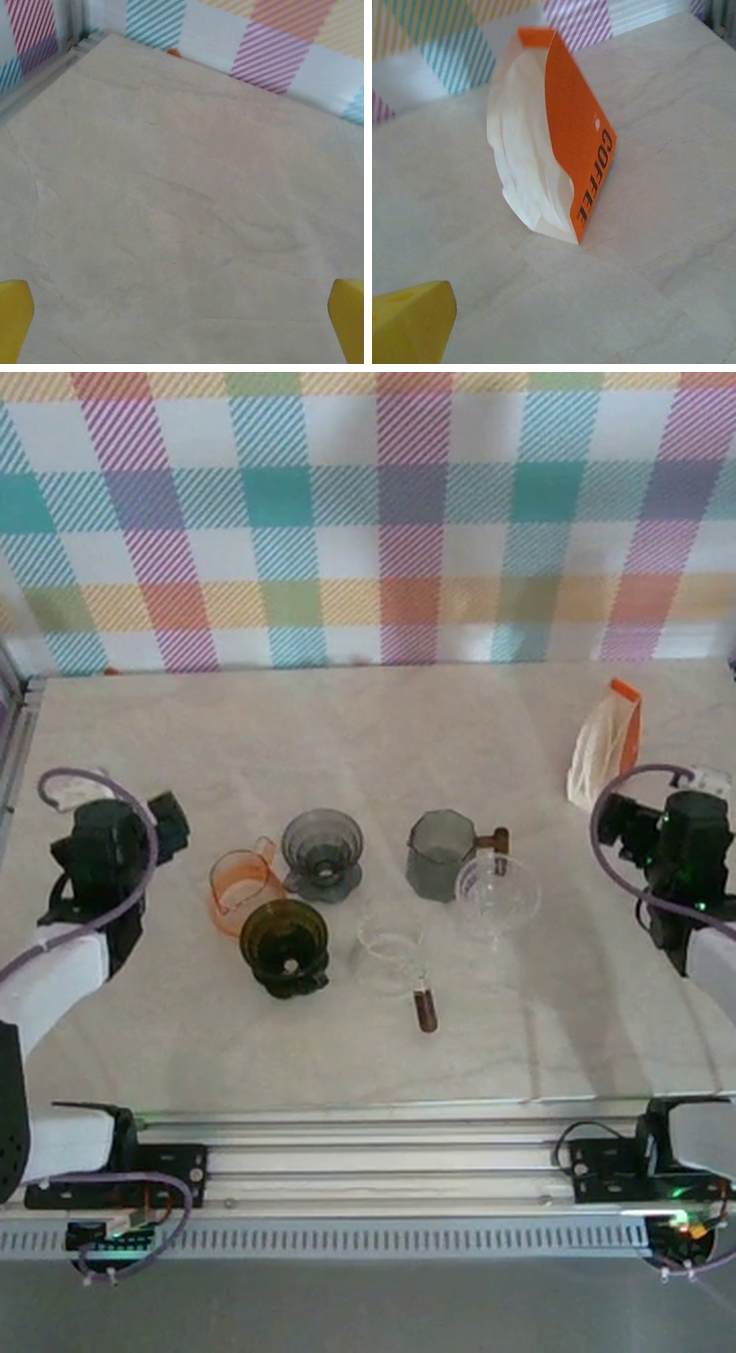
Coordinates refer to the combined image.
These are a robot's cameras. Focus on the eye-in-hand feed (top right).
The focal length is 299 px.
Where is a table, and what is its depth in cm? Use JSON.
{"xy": [721, 190], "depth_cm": 26.9}
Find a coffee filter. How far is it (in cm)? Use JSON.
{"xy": [528, 151], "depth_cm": 23.3}
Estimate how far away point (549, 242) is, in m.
0.273
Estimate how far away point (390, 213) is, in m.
0.334
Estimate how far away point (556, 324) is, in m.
0.231
